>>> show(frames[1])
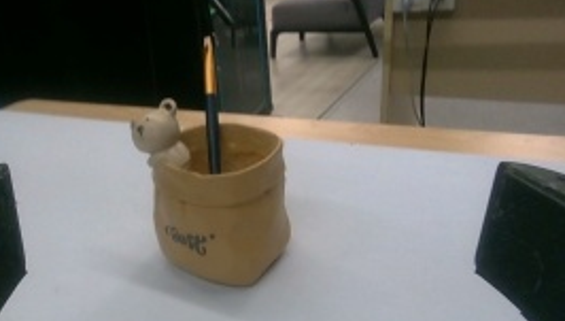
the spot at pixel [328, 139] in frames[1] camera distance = 51 cm
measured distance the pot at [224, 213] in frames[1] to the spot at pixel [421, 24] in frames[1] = 140 cm
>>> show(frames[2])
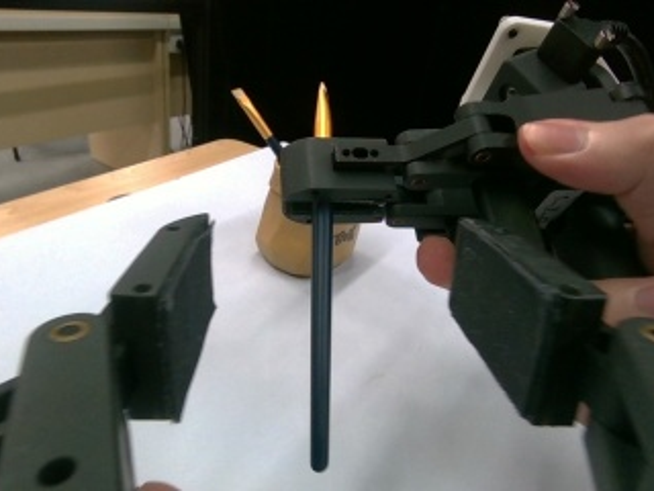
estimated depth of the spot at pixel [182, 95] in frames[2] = 179 cm
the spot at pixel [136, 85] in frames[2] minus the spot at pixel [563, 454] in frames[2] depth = 139 cm
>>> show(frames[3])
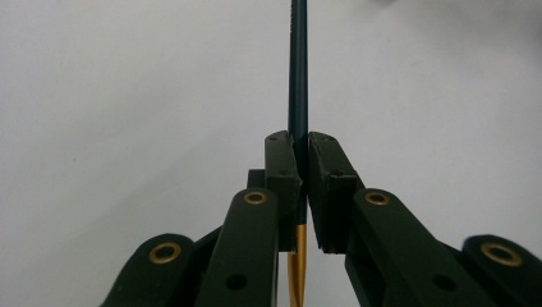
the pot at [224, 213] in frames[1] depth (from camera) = 25 cm
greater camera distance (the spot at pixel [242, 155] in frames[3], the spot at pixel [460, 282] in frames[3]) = the spot at pixel [242, 155] in frames[3]
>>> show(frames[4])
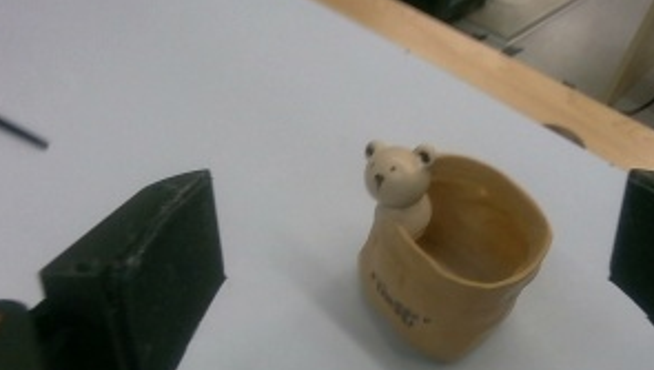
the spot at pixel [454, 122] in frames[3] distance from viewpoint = 22 cm
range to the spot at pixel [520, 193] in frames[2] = 16 cm
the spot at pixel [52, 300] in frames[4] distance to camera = 7 cm
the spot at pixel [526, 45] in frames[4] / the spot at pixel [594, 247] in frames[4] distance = 172 cm
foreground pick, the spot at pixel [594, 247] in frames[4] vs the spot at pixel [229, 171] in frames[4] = the spot at pixel [594, 247] in frames[4]
